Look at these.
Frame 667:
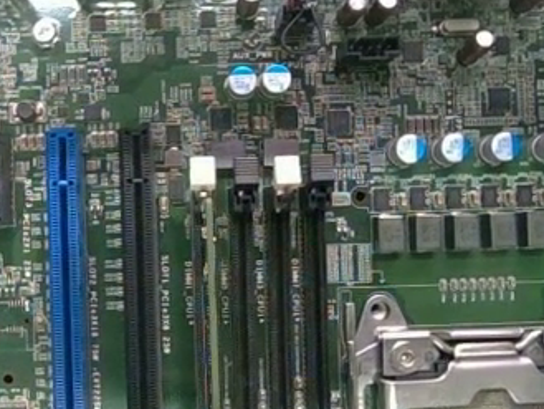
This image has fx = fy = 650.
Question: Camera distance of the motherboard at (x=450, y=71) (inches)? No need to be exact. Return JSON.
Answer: {"value_in": 8}

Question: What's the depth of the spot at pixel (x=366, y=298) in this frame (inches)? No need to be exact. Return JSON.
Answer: {"value_in": 7}

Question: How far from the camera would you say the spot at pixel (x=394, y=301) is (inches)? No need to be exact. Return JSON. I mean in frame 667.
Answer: {"value_in": 7}

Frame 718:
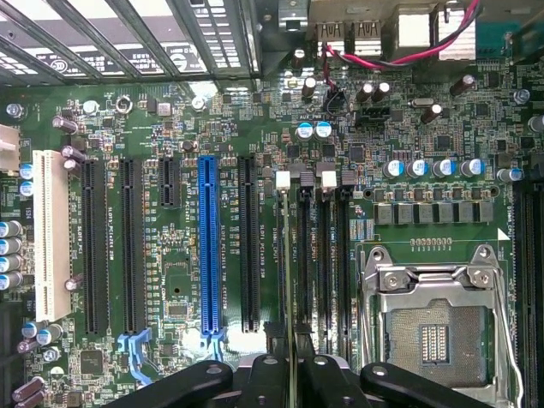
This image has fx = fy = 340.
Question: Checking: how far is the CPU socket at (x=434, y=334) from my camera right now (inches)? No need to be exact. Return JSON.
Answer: {"value_in": 7}

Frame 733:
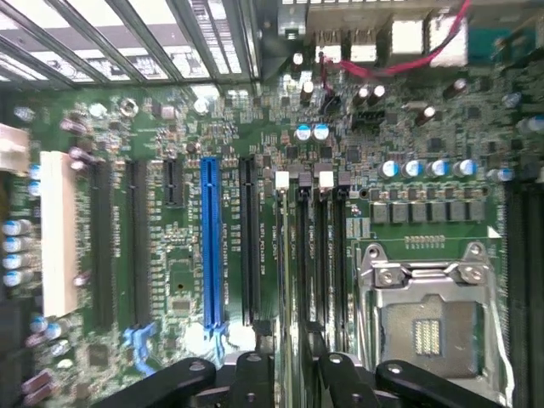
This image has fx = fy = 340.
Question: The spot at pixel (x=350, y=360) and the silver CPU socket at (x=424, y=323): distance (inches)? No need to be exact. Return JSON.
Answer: {"value_in": 4}

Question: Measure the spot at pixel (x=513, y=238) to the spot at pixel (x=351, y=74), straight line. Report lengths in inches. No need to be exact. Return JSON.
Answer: {"value_in": 5}

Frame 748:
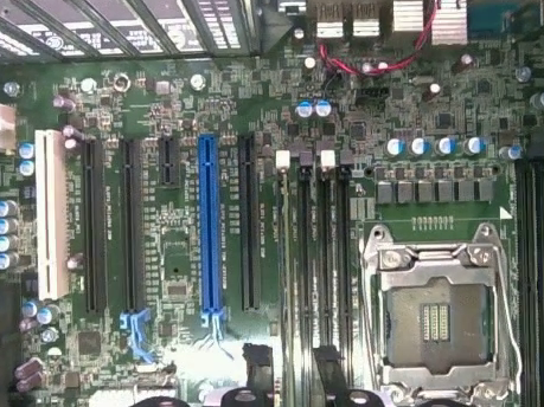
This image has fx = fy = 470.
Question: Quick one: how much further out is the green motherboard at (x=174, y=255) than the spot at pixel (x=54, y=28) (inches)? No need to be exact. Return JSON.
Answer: {"value_in": 2}

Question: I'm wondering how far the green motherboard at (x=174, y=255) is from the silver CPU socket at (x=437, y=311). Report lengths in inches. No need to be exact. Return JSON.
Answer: {"value_in": 6}

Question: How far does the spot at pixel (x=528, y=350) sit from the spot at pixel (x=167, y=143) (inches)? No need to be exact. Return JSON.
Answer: {"value_in": 8}

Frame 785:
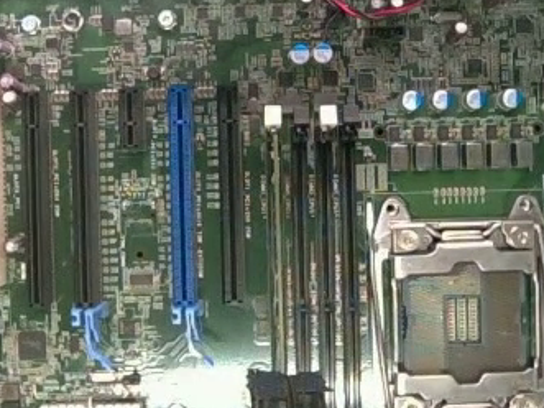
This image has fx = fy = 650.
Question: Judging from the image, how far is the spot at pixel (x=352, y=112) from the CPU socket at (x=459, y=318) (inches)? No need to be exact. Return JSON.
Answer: {"value_in": 4}

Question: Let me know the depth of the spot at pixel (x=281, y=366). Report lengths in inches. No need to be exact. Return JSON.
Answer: {"value_in": 11}

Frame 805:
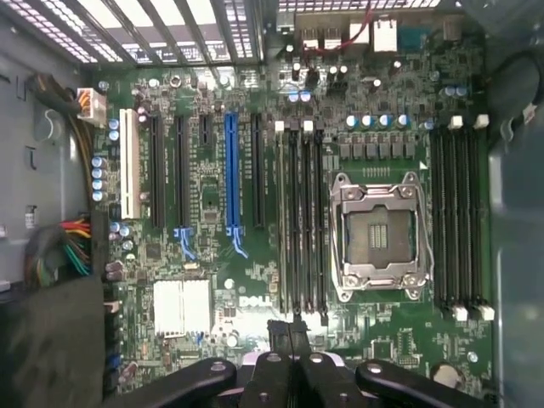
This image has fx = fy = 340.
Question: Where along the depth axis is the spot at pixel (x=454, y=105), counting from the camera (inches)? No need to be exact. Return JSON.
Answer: {"value_in": 11}

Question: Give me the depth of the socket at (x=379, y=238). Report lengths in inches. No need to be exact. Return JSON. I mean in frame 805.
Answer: {"value_in": 11}

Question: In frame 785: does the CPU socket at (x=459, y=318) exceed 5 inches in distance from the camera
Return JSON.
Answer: {"value": true}

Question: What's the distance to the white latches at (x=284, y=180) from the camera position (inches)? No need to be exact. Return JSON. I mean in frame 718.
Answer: {"value_in": 6}

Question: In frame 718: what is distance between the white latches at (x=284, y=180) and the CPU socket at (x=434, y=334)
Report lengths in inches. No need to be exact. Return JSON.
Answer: {"value_in": 4}

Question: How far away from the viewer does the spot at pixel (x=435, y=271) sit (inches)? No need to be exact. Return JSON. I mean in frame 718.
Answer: {"value_in": 7}

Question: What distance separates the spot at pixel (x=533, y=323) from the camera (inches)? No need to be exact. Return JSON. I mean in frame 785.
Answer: {"value_in": 11}

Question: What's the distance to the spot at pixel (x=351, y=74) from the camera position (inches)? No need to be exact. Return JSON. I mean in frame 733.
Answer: {"value_in": 7}

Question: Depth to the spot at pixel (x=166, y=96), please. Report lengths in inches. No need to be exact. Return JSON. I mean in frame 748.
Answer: {"value_in": 10}

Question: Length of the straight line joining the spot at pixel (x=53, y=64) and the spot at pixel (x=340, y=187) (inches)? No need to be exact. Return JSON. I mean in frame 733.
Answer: {"value_in": 6}

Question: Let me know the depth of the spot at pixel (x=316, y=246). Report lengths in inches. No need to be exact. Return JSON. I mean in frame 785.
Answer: {"value_in": 11}

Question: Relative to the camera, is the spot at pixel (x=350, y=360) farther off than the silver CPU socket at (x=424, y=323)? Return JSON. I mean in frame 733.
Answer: {"value": false}

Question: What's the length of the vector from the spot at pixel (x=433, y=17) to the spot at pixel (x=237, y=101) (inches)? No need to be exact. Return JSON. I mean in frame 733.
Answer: {"value_in": 4}

